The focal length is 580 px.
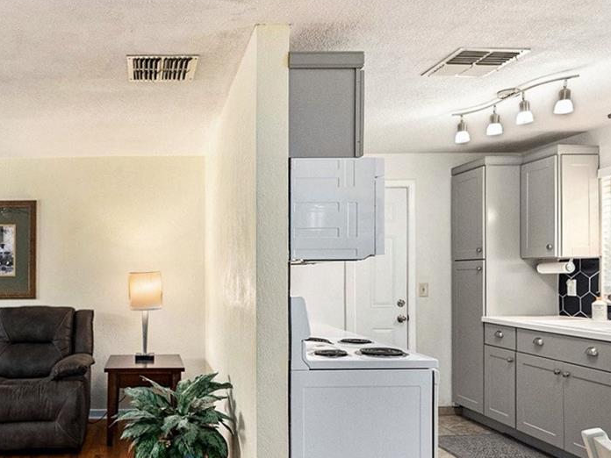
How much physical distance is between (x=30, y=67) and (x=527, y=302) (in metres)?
4.28

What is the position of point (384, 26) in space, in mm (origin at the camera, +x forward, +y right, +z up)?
(2765, 291, 854)

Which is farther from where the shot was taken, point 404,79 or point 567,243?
point 567,243

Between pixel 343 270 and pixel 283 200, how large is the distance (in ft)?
9.91

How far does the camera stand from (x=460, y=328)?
5.55m

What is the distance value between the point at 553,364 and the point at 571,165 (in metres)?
1.53

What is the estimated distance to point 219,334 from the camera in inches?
157

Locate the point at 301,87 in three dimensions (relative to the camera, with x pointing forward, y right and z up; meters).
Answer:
(2.72, -0.05, 0.62)

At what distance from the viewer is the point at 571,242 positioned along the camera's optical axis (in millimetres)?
4985

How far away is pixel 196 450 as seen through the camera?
286 centimetres

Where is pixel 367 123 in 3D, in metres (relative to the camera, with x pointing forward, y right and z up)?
(4.52, 0.37, 0.74)

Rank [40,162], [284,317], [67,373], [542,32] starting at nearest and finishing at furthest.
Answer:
[284,317] → [542,32] → [67,373] → [40,162]

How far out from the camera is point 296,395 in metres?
2.52

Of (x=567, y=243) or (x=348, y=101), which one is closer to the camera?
(x=348, y=101)

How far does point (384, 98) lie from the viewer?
12.8ft

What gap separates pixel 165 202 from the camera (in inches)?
204

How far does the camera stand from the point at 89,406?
178 inches

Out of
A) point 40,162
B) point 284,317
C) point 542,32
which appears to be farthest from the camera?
point 40,162

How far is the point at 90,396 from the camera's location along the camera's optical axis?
4725 millimetres

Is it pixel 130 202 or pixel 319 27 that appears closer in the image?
pixel 319 27

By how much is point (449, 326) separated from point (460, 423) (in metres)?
0.88

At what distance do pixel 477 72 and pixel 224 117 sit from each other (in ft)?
4.54

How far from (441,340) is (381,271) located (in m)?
0.84
